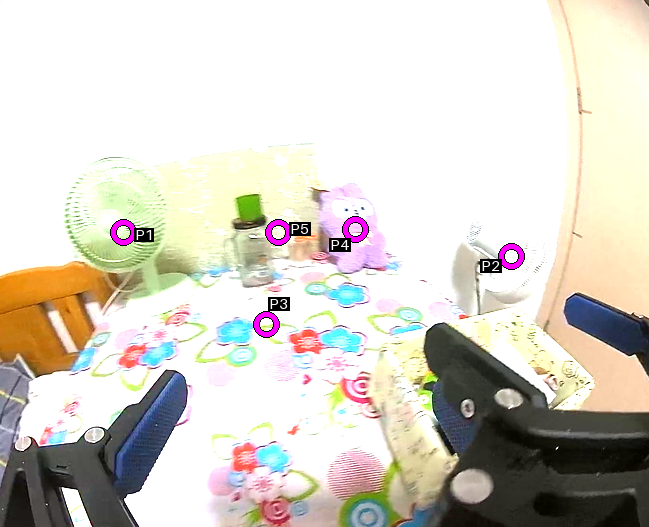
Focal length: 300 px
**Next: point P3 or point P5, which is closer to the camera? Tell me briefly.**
Point P3 is nearer.

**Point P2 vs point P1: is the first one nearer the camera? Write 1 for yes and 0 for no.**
0

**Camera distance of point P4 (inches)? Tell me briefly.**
Point P4 sits about 25.5 inches away.

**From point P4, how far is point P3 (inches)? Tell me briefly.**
Close to 11.5 inches.

